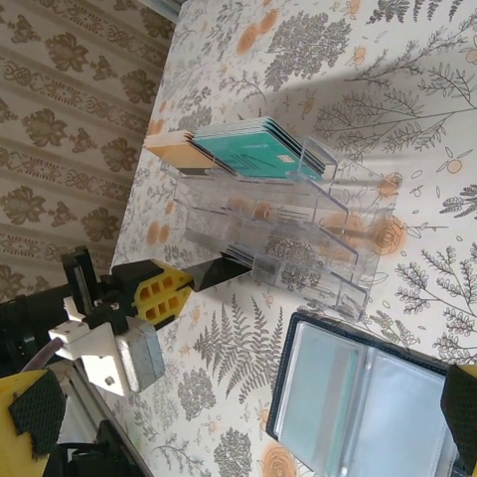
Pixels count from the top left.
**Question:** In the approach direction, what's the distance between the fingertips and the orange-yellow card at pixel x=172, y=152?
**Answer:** approx. 25.2 cm

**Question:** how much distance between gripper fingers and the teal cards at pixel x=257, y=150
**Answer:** approx. 17.8 cm

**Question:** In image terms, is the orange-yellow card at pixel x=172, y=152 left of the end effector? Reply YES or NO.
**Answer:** YES

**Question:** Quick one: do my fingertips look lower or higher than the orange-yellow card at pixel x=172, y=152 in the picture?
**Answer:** lower

